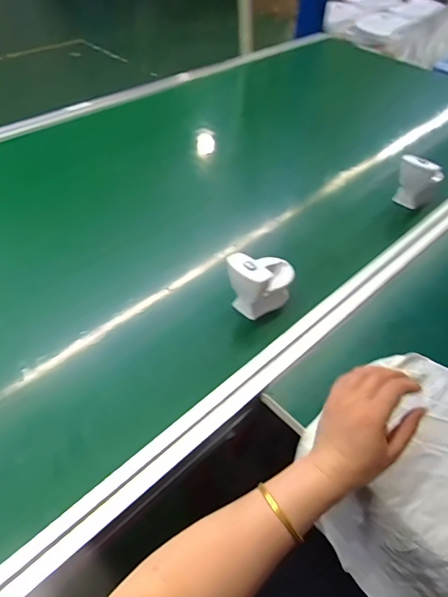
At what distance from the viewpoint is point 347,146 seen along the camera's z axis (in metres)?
1.301

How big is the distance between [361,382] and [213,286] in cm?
30.2

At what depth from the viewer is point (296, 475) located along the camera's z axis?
393mm

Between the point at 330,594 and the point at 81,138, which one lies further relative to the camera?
the point at 81,138

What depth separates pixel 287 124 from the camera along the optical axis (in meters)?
1.402

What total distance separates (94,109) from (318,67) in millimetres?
708

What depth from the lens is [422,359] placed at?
0.562m

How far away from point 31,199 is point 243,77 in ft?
2.699

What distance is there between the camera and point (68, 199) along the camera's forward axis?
146.9 cm

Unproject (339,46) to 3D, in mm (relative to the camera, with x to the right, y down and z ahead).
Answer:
(335, -731, 1216)

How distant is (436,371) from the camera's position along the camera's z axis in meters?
0.553

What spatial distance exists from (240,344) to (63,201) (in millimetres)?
1041

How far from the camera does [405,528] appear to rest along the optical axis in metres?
0.434

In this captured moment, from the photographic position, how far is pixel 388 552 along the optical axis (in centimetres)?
46.9

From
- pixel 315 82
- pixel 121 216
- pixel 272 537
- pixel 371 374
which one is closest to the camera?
pixel 272 537

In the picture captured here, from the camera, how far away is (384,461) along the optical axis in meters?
0.390

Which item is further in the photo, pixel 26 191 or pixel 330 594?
pixel 26 191

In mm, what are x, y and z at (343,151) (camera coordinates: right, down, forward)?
(377, -464, 1317)

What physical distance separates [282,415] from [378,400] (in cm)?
15.2

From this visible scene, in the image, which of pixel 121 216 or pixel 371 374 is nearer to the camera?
pixel 371 374

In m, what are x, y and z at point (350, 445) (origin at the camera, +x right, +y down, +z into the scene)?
(0.122, 0.142, 0.393)

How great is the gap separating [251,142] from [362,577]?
4.341ft

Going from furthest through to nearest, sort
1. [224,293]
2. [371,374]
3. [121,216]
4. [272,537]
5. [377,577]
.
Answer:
1. [121,216]
2. [224,293]
3. [377,577]
4. [371,374]
5. [272,537]
